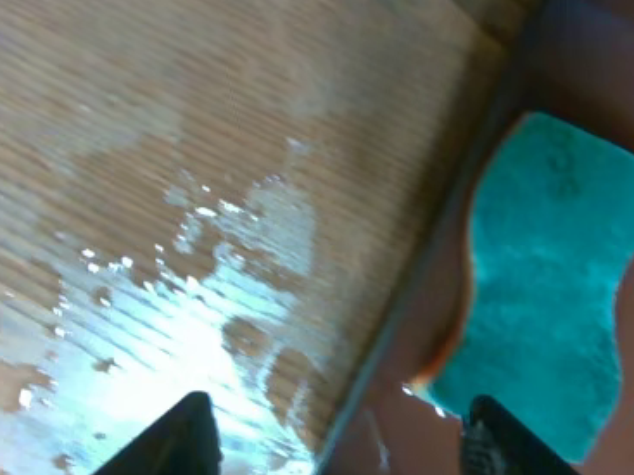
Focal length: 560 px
can u tell if the green sponge seen at (570, 206) is left or right of gripper
For the green sponge seen at (570, 206), it's right.
Tell me how much farther the gripper must advance to line up with the green sponge seen at (570, 206).
Close to 4.4 inches.
